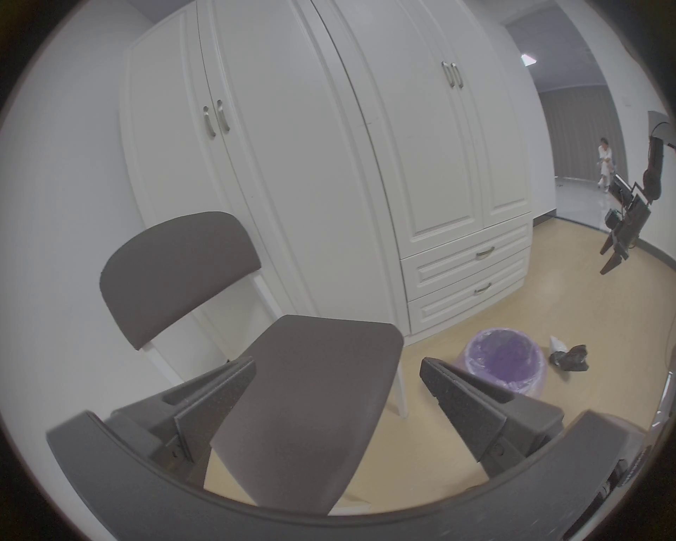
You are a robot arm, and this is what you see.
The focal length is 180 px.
**I'd like the distance from the camera to the spot at <281, 416>. [cm] Round it.**
24

**camera to the spot at <329, 254> distance pls
[cm] Round it.**
57

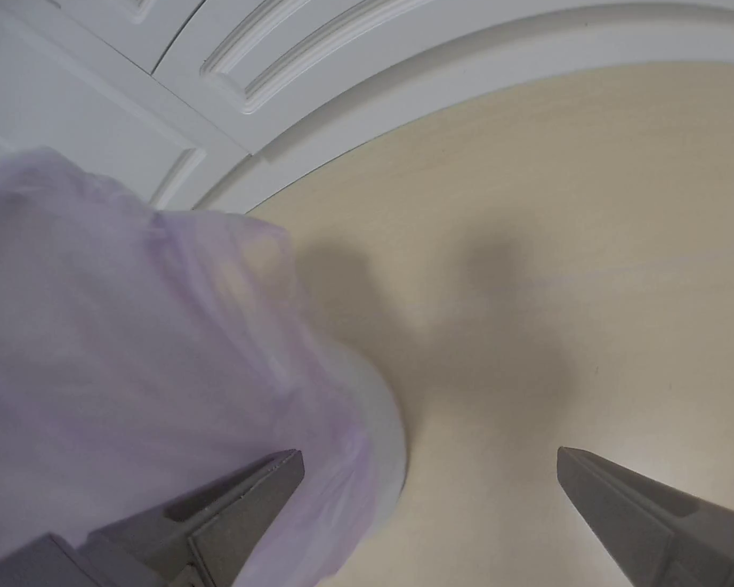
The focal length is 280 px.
**I'd like the distance from the camera to the spot at <385, 350>. [cm] Round it.**
23

**camera to the spot at <493, 368> distance pls
[cm] Round it.**
17

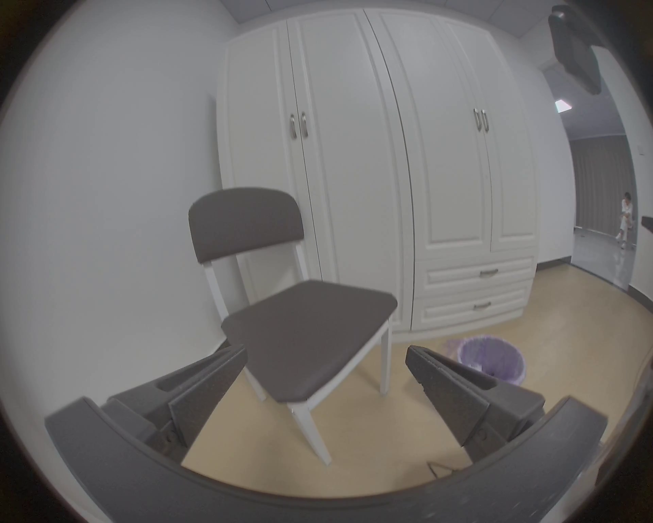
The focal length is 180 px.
**I'd like the distance from the camera to the spot at <443, 362>. [cm] Round it.**
7

**camera to the spot at <373, 352> distance pls
[cm] Round it.**
80

